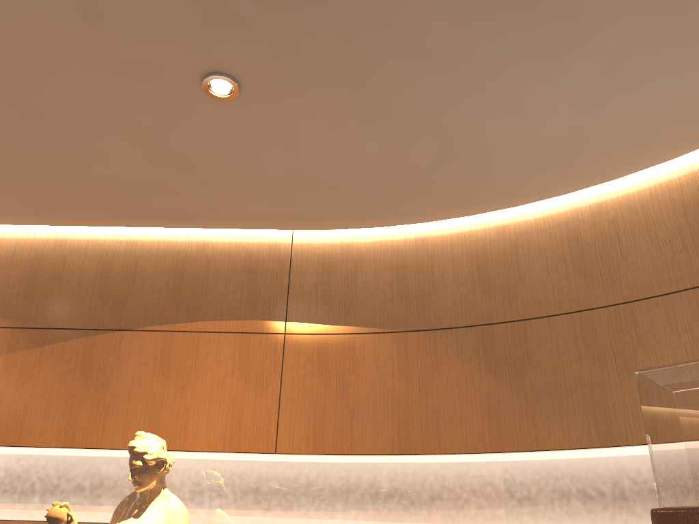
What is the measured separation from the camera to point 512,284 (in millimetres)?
3683

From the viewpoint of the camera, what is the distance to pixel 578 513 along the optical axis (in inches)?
119

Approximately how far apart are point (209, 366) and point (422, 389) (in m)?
1.34

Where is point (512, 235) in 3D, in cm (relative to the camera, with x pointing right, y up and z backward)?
(103, 17, -382)

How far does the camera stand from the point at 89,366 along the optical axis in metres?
3.83

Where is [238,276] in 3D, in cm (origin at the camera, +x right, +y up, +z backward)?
(-75, -10, -409)

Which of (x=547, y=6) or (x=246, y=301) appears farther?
(x=246, y=301)

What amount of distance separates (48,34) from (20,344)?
84.3 inches

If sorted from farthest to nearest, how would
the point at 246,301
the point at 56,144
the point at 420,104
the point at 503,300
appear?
the point at 246,301 > the point at 503,300 > the point at 56,144 > the point at 420,104

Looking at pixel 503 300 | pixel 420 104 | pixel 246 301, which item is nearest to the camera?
pixel 420 104

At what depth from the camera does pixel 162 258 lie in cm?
416

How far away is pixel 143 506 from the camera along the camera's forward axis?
2875 mm

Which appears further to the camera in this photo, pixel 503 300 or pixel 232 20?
pixel 503 300

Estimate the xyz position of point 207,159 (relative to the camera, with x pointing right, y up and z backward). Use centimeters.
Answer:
(-81, 58, -343)

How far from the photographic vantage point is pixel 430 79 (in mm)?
2802

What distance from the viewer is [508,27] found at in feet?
8.26

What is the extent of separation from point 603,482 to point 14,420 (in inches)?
133

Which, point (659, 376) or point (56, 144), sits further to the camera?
point (56, 144)

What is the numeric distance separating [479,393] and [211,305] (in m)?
1.80

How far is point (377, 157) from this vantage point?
11.0ft

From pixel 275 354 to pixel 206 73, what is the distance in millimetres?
1803

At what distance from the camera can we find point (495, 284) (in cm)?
374

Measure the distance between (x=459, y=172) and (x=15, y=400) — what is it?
303 cm
